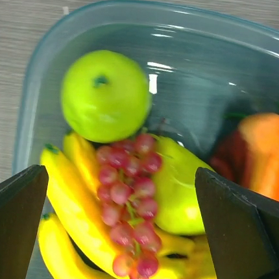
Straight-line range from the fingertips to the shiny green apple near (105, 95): 0.072 metres.
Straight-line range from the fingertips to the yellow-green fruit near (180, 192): 0.084 metres.
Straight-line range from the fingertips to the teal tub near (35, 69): 0.109 metres.
